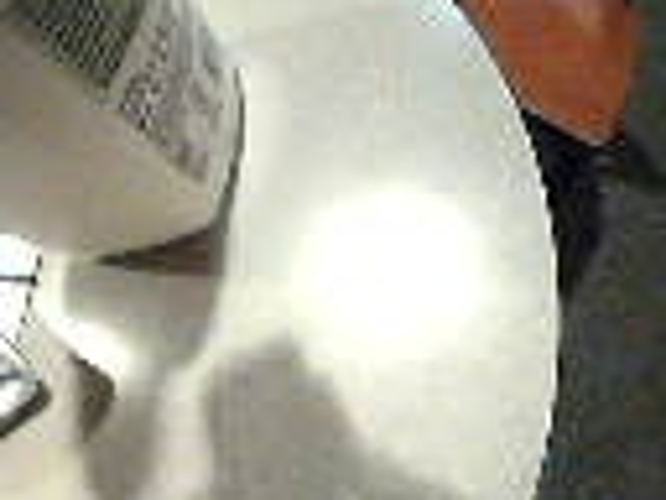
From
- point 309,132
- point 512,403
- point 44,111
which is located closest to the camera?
point 44,111

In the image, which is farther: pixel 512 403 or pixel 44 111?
pixel 512 403

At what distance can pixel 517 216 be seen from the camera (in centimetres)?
12.3

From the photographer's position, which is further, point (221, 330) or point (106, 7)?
point (221, 330)

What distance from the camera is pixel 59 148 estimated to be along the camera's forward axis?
0.08 meters

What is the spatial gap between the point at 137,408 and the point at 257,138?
11.3 cm

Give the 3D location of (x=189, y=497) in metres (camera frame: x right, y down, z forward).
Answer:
(-0.042, 0.079, 0.103)

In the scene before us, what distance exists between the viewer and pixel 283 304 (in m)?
0.12

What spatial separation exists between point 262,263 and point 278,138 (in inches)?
2.02

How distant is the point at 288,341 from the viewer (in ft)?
0.39

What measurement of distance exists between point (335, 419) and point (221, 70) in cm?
12.5

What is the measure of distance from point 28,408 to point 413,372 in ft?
0.50

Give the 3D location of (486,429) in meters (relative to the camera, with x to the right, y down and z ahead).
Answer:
(0.044, 0.047, 0.102)

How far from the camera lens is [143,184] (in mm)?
106

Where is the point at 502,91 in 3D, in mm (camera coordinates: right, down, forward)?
(65, -58, 141)

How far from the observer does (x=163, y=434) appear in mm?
113

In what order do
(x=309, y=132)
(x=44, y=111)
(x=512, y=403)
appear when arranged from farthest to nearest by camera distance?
1. (x=309, y=132)
2. (x=512, y=403)
3. (x=44, y=111)

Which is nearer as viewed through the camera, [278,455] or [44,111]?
[44,111]

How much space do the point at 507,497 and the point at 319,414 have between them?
58mm

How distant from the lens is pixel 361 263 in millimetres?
126

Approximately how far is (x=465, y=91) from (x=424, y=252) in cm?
6.6

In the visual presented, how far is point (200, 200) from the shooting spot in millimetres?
124

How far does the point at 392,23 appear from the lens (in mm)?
164
